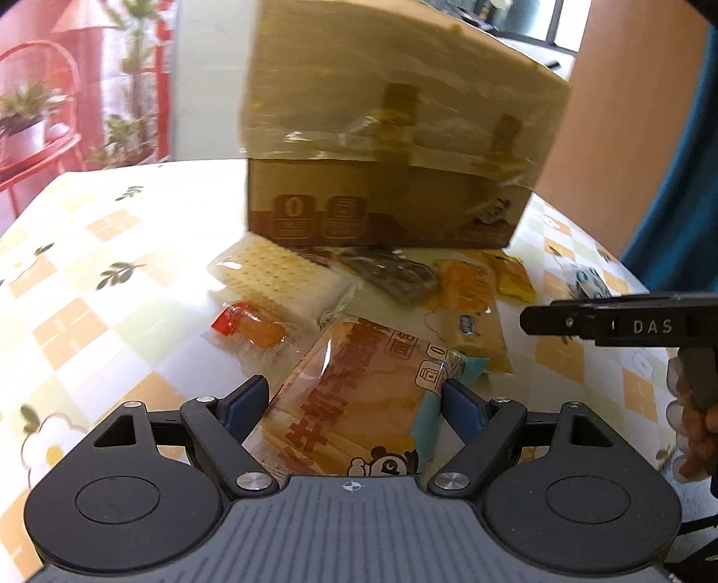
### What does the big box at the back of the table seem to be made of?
Brown cardboard

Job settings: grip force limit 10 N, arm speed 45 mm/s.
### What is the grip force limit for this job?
The grip force limit is 10 N.

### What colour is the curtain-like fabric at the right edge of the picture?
It is blue.

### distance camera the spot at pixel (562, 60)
~35.7 in.

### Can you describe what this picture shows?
A gripper reaches toward several wrapped snacks on a patterned tabletop, with a large box behind them and a hand holding a black tool on the right.

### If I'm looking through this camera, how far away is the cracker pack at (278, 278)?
~8.6 in.

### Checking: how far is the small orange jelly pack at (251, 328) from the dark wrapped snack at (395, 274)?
~5.0 in.

